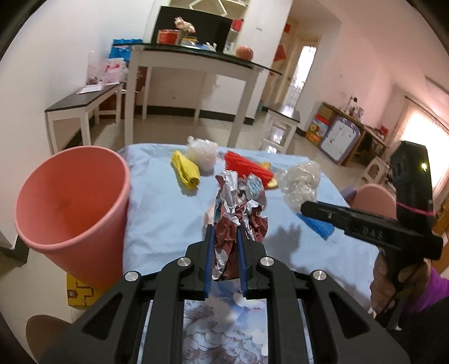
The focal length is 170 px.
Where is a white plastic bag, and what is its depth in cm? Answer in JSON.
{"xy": [201, 152], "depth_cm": 31.7}
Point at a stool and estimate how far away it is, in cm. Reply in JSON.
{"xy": [284, 116], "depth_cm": 137.6}
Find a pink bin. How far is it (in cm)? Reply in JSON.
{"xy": [77, 205], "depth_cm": 27.9}
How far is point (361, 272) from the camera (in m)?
0.221
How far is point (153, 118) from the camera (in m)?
1.691
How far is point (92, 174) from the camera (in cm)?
26.8
